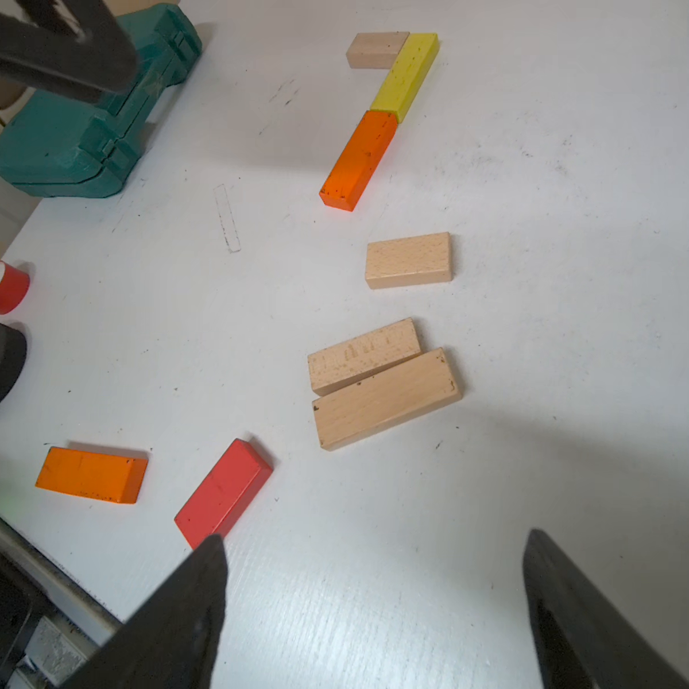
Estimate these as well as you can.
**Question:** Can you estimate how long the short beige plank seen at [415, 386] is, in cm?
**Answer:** roughly 8.9 cm

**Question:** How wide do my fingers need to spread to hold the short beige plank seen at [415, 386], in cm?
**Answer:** roughly 3.1 cm

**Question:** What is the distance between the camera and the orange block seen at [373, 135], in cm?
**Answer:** roughly 33.6 cm

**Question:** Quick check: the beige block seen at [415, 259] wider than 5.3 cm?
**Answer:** no

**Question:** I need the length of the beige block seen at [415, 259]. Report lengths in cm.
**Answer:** roughly 6.0 cm

